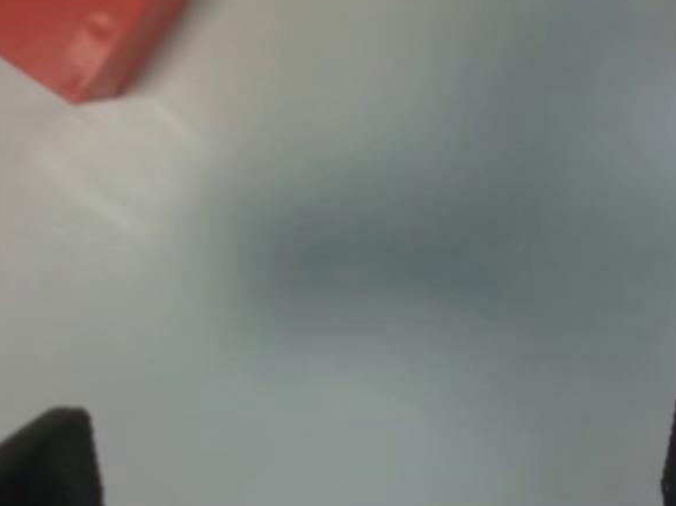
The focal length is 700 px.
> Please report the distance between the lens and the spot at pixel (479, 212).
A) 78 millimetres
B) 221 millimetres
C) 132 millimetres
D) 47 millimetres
B
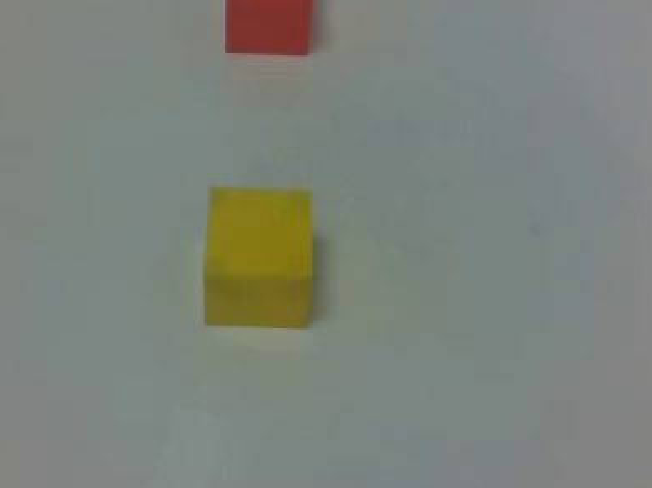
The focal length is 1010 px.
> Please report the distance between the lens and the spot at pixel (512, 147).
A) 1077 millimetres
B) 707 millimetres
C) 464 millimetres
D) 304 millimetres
C
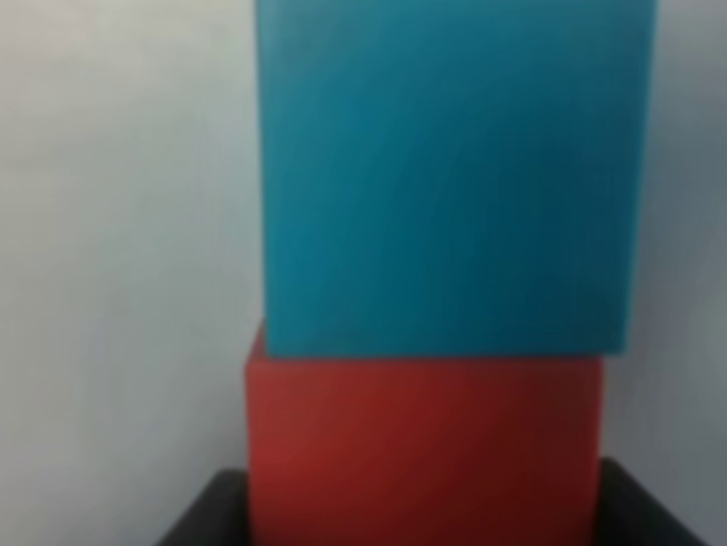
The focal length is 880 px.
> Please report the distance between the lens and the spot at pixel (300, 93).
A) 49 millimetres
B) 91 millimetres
B
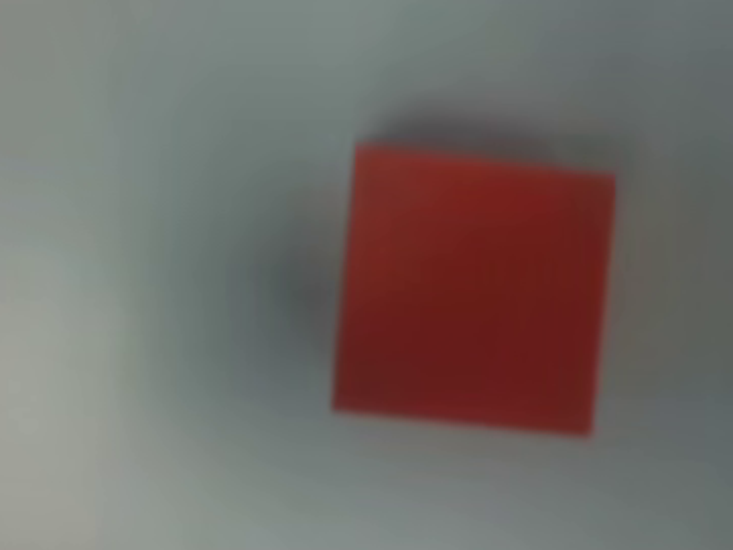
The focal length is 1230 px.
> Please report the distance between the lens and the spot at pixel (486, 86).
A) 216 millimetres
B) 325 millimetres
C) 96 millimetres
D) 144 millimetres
A
